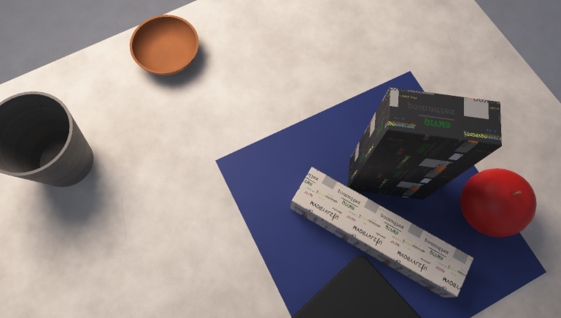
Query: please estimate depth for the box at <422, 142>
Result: 34.9 cm
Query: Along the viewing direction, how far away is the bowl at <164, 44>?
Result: 56.0 cm
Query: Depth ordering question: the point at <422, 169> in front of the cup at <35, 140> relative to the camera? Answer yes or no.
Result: yes
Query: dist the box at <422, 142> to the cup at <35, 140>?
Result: 42.3 cm
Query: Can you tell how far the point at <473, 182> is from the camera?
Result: 46.3 cm
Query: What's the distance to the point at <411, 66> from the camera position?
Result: 56.5 cm
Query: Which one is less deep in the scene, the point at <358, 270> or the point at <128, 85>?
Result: the point at <358, 270>
